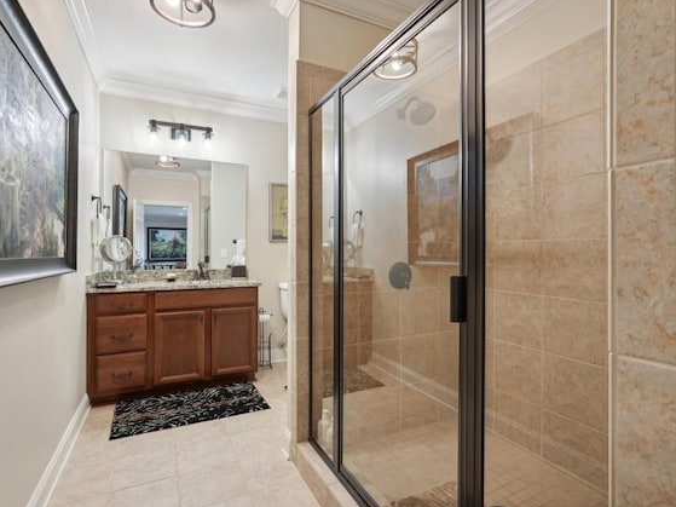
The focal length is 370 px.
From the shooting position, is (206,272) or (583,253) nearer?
(583,253)

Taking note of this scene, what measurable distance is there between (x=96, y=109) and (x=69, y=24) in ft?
3.03

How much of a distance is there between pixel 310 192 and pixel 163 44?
1.74 m

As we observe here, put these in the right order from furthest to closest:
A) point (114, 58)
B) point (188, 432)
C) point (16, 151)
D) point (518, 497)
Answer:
point (114, 58) > point (188, 432) > point (518, 497) > point (16, 151)

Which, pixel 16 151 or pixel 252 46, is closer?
pixel 16 151

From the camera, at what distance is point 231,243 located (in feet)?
12.1

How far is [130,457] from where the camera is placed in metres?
2.06

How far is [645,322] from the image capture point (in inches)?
21.7

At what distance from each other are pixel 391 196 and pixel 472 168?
2.34 feet

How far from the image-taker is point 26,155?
4.64ft

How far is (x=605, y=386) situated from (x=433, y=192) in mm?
1209

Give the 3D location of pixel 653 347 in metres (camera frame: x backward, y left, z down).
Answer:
(-0.54, -0.48, 0.14)

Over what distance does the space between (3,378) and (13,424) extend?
22 cm

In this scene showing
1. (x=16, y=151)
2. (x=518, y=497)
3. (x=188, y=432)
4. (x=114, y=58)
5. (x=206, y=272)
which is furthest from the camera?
(x=206, y=272)

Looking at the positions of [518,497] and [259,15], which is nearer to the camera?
[518,497]

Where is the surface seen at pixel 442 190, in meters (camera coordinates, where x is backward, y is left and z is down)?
(-1.40, -0.40, -0.24)

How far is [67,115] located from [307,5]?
1452mm

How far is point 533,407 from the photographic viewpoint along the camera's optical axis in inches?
75.3

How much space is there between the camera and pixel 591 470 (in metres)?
1.67

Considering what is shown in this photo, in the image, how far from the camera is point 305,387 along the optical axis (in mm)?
2028

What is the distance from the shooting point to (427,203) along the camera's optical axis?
1.53 metres

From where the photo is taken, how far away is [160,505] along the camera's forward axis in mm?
1692

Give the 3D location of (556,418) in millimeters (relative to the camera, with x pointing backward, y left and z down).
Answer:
(-1816, -1105, 829)
